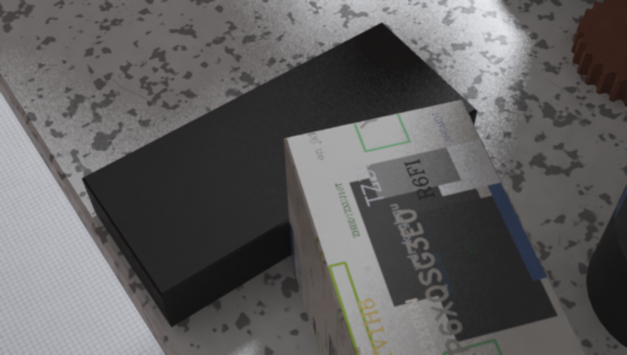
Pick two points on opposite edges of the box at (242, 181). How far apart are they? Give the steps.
True span ≈ 14.5 cm
Endpoints: (123, 254), (431, 68)
Span in pixels = √((431 - 123)² + (254 - 68)²) = 360 px
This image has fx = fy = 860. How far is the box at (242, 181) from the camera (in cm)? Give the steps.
Depth = focal length · true span / span in pixels = 860 · 14.5 / 360 = 34.6 cm
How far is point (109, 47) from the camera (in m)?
0.398
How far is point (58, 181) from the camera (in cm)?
37.6
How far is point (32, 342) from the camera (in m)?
1.268
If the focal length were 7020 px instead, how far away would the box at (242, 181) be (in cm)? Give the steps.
Depth = focal length · true span / span in pixels = 7020 · 14.5 / 360 = 282.8 cm
